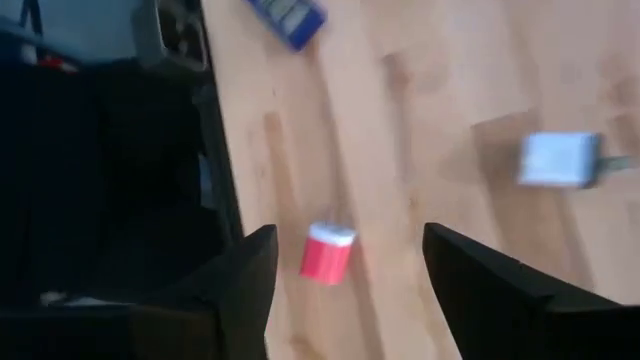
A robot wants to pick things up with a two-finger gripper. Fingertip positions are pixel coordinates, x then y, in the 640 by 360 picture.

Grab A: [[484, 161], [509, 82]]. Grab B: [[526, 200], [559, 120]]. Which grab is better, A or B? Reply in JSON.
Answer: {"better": "B", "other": "misses"}

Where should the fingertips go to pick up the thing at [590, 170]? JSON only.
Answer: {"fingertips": [[546, 203], [550, 119]]}

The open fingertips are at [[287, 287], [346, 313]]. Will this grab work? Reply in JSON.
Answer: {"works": false, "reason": "misses"}

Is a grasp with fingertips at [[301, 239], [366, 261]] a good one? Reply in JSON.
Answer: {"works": true}

